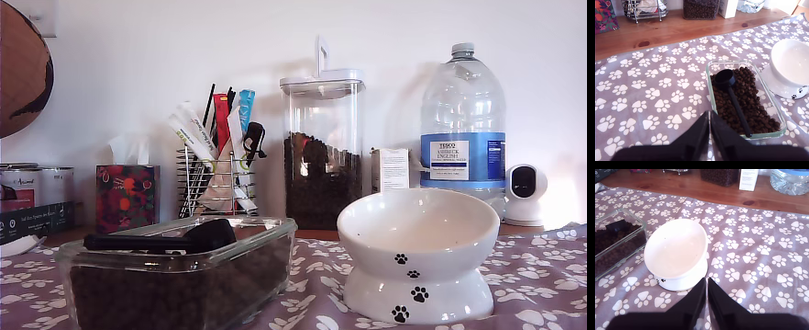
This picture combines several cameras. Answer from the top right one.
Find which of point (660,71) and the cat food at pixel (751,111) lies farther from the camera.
point (660,71)
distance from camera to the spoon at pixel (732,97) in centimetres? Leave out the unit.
28.7
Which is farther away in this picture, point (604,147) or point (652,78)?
point (652,78)
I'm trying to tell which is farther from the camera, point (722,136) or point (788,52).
point (788,52)
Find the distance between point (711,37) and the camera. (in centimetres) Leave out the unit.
53.1
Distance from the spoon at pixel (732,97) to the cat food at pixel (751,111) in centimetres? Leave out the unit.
4.8
